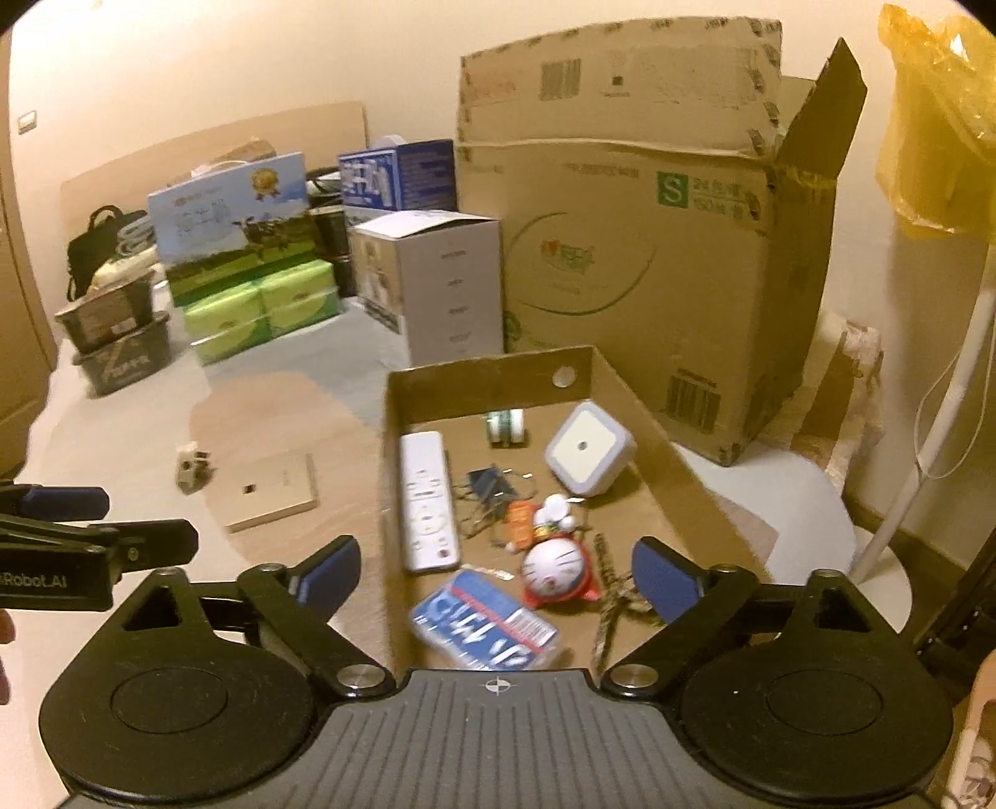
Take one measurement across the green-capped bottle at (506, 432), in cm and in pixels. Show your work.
Actual span: about 3.5 cm
Endpoints: (505, 410), (507, 447)
Span in pixels = sqrt((507 - 505)^2 + (447 - 410)^2) = 37 px
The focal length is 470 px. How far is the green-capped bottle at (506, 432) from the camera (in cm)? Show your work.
Depth = focal length * actual span / span in pixels = 470 * 3.5 / 37 = 44.5 cm
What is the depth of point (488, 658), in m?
0.237
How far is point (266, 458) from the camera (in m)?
0.427
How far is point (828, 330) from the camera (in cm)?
65.2
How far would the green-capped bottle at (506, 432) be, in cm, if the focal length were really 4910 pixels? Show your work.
Depth = focal length * actual span / span in pixels = 4910 * 3.5 / 37 = 464.5 cm
